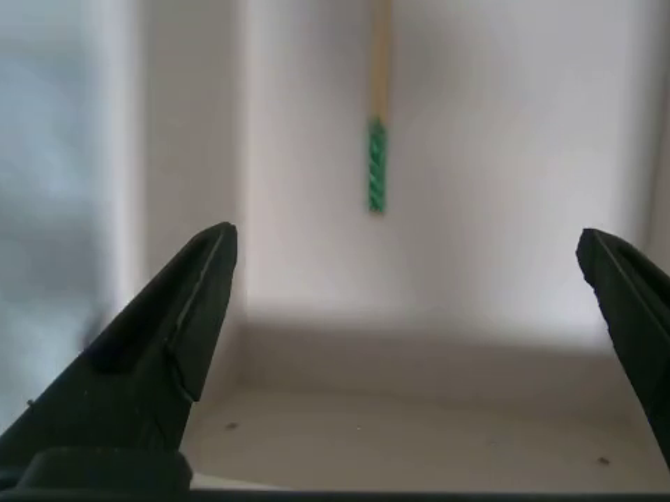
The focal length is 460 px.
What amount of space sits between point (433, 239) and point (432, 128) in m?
0.089

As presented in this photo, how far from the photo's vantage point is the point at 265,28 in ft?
1.202

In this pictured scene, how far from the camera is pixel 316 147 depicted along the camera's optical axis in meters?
0.380

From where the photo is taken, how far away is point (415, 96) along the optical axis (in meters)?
0.350

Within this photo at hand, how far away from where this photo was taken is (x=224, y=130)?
35.3 cm

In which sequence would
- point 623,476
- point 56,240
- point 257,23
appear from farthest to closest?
point 56,240 → point 257,23 → point 623,476

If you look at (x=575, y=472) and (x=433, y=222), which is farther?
(x=433, y=222)

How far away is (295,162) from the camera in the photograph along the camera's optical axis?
0.388 metres

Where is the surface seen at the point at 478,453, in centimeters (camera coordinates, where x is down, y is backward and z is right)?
(13.5, -29.3, 9.5)

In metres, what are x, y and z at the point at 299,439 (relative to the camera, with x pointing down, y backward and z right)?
(0.128, -0.311, -0.023)

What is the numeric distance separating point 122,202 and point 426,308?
23.5cm

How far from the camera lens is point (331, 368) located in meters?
0.398

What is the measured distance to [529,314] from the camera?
34.8cm

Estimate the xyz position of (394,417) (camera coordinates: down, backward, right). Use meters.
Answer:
(0.127, -0.344, 0.046)

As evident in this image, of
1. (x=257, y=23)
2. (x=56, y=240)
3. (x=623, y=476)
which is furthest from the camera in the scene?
(x=56, y=240)

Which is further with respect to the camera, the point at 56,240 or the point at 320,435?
the point at 56,240

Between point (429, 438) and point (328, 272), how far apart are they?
15.6cm

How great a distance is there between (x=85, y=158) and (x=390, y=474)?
0.818m

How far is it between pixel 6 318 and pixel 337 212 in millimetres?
890

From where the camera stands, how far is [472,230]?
0.362 meters

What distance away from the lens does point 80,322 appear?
91.8 cm

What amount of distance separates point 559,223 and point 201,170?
27.2cm

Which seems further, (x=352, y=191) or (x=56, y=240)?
(x=56, y=240)
